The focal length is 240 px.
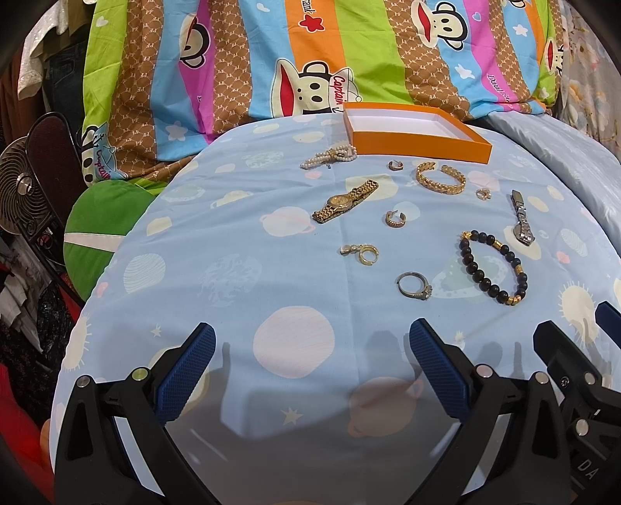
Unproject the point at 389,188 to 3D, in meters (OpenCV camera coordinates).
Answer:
(0.079, -0.065, 0.224)

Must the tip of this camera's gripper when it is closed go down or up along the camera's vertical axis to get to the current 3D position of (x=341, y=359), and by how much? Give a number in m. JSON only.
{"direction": "down", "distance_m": 0.023}

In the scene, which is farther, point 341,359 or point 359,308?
point 359,308

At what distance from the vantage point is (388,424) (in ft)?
0.300

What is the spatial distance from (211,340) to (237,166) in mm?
253

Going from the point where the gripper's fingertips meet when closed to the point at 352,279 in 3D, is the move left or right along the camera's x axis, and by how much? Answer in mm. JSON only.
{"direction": "right", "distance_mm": 29}

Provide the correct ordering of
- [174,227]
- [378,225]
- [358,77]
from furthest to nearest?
[358,77]
[174,227]
[378,225]

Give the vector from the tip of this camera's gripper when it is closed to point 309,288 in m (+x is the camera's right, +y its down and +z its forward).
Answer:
(0.000, -0.012, 0.025)

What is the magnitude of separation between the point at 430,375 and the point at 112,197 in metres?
0.562

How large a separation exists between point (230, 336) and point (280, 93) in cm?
54.9

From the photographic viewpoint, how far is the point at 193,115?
1.651 feet

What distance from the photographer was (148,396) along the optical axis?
0.056m

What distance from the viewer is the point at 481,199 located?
0.201 m

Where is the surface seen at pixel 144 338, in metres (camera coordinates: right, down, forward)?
(-0.119, 0.062, 0.134)

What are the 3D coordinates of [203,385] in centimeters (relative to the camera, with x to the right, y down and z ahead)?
(-6.2, 7.7, 11.3)

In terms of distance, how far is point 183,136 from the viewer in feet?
1.696

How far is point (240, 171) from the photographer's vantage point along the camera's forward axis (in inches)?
11.28

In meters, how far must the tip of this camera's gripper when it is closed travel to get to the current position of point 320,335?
0.014

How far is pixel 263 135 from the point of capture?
38.1 centimetres

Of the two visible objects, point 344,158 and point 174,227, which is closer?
point 174,227

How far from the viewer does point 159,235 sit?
0.699 ft

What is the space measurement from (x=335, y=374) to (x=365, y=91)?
595 millimetres

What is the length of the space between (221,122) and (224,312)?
0.544 m

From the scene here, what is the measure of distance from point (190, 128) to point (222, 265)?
1.812ft

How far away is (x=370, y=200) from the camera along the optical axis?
0.699 feet

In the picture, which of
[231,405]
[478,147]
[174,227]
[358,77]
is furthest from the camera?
[358,77]

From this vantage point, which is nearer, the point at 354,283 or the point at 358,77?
the point at 354,283
